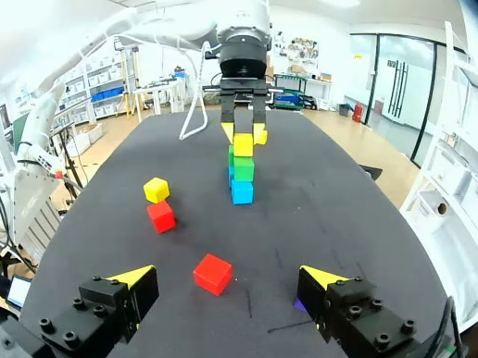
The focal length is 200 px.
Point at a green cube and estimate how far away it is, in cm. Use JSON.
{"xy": [244, 165], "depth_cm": 29.6}
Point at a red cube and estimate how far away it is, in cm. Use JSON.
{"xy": [161, 216], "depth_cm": 25.3}
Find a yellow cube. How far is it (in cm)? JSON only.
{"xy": [157, 188], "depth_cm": 29.9}
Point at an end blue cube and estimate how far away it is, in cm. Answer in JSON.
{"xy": [242, 189], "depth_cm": 30.2}
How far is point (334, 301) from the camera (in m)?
0.06
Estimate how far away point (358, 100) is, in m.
3.71
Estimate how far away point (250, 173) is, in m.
0.30
